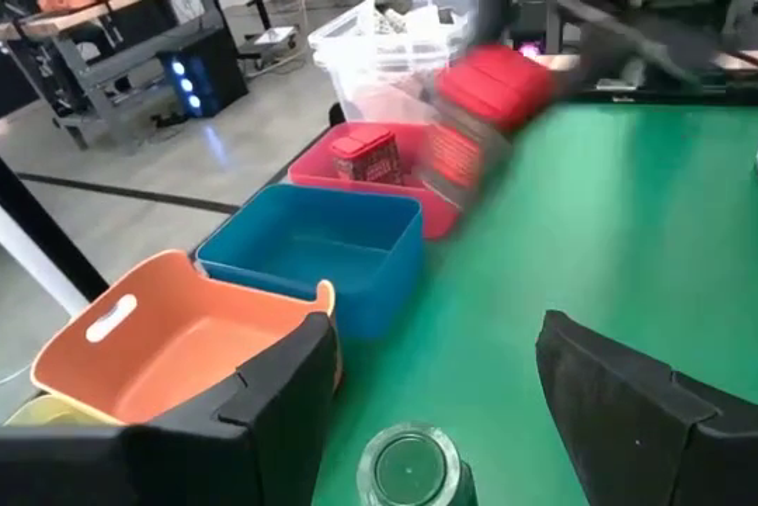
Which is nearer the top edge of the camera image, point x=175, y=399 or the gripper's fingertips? the gripper's fingertips
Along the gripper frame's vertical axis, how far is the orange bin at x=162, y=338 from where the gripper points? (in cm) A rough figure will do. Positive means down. 16
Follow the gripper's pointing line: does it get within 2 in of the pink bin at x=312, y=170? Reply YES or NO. NO
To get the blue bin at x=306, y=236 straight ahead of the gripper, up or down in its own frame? down
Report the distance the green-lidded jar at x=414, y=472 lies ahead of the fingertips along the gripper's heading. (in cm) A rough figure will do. 5
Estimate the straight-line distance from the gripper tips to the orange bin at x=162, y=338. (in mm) 383
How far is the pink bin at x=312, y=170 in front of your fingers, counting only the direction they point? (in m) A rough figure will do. 0.43
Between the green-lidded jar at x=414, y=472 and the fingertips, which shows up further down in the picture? the green-lidded jar at x=414, y=472
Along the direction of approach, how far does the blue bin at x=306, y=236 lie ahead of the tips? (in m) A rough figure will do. 0.40
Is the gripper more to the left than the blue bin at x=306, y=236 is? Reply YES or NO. NO
